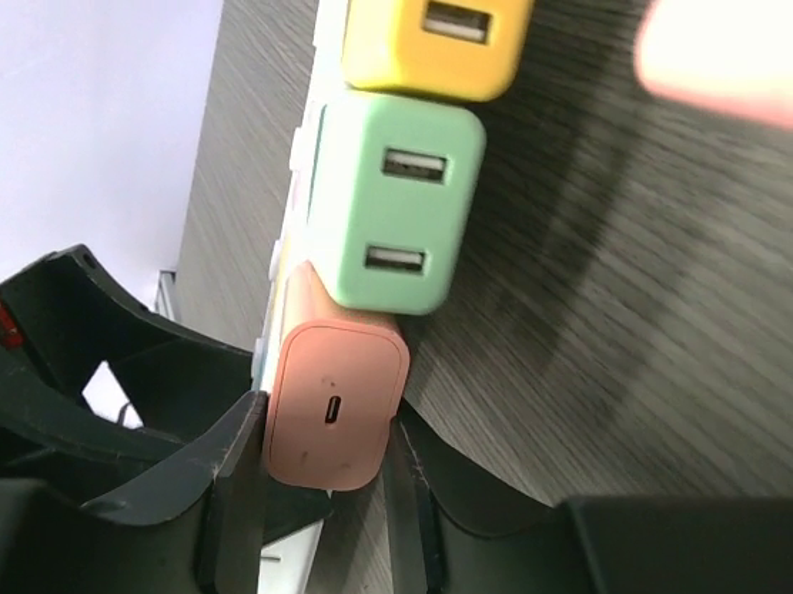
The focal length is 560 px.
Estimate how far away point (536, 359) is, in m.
0.143
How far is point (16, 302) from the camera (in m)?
0.196
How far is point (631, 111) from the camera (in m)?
0.121
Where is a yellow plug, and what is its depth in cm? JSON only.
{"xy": [452, 49], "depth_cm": 9.4}
